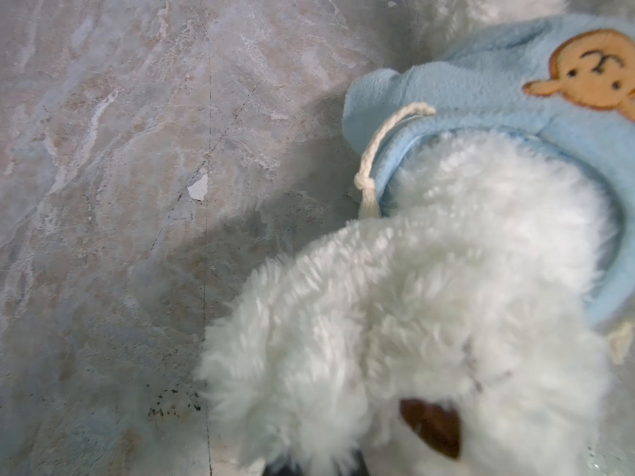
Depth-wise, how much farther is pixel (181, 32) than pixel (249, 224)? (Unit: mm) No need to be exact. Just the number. 43
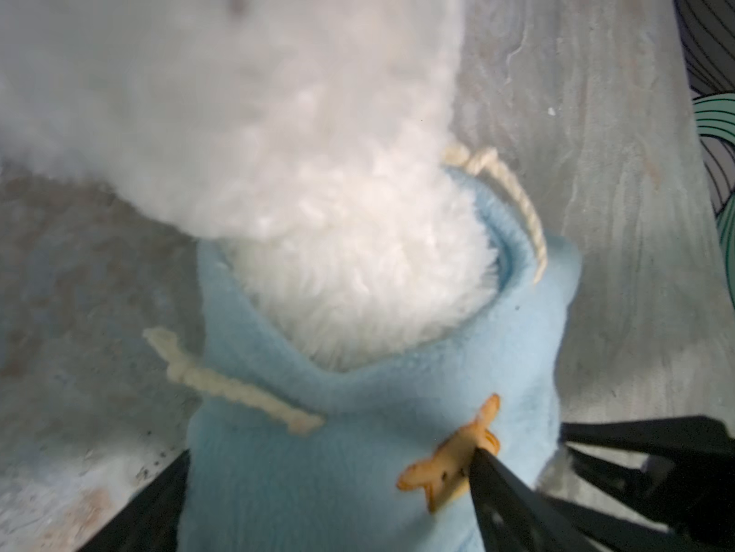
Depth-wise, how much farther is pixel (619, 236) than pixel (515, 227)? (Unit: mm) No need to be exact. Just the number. 237
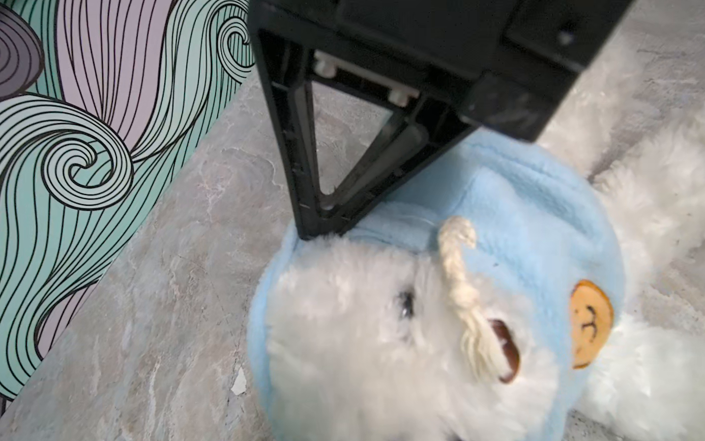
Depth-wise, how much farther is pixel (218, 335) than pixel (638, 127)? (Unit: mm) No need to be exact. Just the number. 61
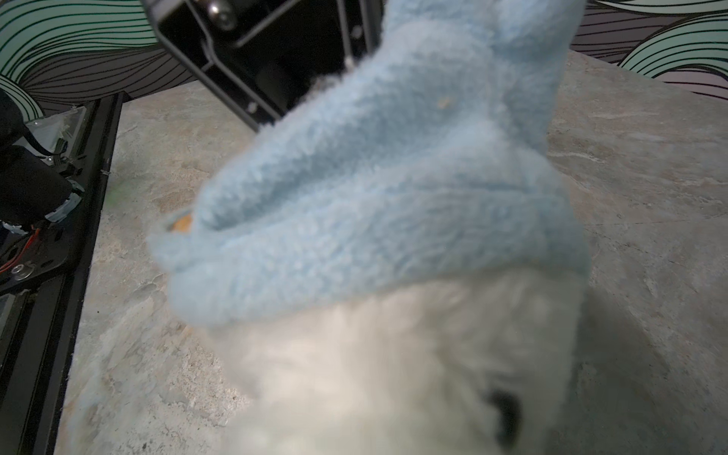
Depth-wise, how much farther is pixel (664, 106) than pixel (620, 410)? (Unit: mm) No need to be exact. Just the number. 165
